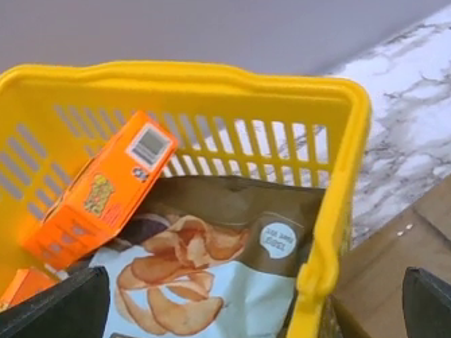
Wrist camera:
Operator: Is the measured width of the orange snack bag seen at (90,213) below 3 cm?
a. Yes
b. No
Robot: b. No
Operator: Must the orange snack bag seen at (90,213) go left or right to be in the horizontal centre of the picture?
a. left
b. right
Robot: b. right
